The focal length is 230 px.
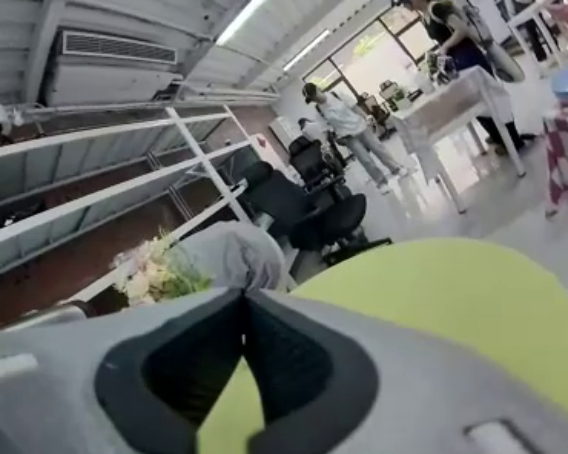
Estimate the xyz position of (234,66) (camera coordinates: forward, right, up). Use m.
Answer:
(3.627, -0.850, 2.964)

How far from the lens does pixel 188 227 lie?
5.145 feet

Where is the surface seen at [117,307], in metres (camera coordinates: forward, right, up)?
(1.574, -1.267, -0.701)

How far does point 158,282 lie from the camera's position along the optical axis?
0.338 m

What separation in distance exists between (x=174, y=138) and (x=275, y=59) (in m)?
3.101

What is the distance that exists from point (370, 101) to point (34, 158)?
6.100m

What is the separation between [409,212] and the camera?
7.294 feet

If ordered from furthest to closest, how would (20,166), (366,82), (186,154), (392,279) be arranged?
(366,82) > (186,154) > (20,166) > (392,279)

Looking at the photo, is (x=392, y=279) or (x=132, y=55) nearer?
(x=392, y=279)

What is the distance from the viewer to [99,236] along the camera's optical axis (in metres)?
1.586

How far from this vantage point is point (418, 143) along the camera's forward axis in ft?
4.655

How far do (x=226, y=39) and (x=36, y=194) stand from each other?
2521mm

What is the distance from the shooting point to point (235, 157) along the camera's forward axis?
9.747 ft

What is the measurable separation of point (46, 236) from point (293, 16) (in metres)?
4.725

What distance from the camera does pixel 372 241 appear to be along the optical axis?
2.224 m

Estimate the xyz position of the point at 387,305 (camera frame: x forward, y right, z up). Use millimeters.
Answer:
(400, 177, -137)

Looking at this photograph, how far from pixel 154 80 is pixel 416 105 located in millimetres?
2612

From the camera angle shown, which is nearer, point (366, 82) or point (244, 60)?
point (244, 60)

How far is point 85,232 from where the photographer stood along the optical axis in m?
1.492

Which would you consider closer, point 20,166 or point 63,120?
point 20,166

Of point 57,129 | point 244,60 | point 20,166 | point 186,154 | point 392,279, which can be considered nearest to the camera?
point 392,279

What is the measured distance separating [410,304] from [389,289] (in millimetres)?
62

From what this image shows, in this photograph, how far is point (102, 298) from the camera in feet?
4.905
